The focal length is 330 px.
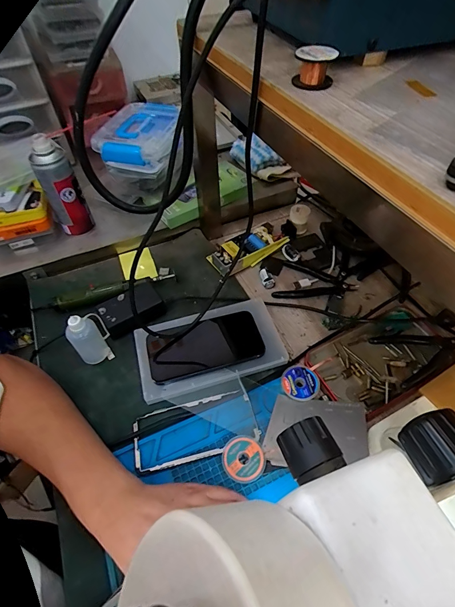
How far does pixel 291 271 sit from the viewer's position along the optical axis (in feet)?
1.766

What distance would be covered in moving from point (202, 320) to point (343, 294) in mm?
222

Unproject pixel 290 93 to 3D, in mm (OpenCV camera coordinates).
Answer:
(46, -152, 236)

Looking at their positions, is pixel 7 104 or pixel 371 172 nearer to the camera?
pixel 371 172

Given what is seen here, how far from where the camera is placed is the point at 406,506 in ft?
0.443

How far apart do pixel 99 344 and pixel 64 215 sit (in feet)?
0.782

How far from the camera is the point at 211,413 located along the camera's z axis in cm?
39.6

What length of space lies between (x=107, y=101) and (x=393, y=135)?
66.3cm

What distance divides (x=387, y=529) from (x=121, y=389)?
34.7 cm

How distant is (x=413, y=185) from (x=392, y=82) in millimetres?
130

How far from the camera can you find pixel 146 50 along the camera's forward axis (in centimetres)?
64.5

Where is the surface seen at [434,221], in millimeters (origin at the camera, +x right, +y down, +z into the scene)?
(104, -41, 163)

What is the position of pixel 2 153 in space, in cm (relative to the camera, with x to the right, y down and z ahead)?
(-36.3, -24.2, 52.6)

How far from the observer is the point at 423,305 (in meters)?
0.495

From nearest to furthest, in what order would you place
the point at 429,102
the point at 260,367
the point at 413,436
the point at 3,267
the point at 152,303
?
the point at 429,102 → the point at 413,436 → the point at 260,367 → the point at 152,303 → the point at 3,267

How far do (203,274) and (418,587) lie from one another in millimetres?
459

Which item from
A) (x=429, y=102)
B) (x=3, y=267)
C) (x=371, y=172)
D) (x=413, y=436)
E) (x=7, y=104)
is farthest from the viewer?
(x=7, y=104)

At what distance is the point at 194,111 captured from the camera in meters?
0.391

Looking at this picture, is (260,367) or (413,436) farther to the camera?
(260,367)

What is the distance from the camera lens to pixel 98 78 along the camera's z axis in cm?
59.5

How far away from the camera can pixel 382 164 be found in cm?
18.2

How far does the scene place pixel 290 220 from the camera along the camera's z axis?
0.585 m

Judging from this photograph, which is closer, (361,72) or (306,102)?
(306,102)
